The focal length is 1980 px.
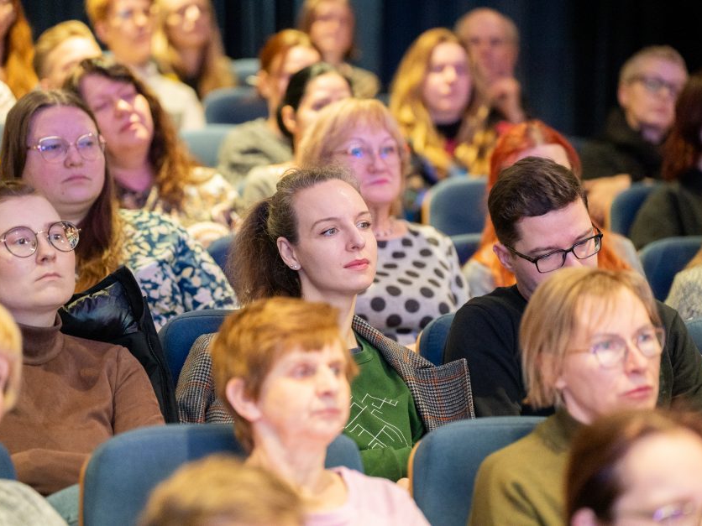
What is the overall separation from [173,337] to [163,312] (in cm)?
78

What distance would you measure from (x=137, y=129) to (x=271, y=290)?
1.73m

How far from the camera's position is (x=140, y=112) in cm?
604

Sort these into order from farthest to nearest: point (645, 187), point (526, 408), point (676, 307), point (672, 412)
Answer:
point (645, 187) → point (676, 307) → point (526, 408) → point (672, 412)

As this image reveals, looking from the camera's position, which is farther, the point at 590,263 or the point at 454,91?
the point at 454,91

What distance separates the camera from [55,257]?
154 inches

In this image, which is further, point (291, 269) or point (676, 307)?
point (676, 307)

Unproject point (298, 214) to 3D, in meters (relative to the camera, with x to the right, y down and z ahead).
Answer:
(-0.12, -0.11, 4.34)

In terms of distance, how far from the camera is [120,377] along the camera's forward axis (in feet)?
13.0

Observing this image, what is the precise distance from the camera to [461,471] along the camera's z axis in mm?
3355

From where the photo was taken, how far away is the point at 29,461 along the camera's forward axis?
3478 millimetres

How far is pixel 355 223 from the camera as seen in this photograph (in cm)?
429

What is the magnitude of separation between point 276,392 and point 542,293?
1.94 feet

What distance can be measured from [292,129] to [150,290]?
2.19 m

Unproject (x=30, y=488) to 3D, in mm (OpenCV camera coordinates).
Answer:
(-486, 343, 3007)

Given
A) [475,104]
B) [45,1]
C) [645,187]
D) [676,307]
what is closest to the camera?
[676,307]

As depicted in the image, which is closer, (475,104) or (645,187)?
(645,187)

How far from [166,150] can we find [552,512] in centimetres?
325

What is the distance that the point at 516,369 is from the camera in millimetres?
4080

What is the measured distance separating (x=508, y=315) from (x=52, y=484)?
1.14 meters

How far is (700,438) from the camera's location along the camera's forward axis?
280 centimetres

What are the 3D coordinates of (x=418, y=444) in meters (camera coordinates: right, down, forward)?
(0.12, 0.31, 3.38)

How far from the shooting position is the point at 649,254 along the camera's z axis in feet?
19.3
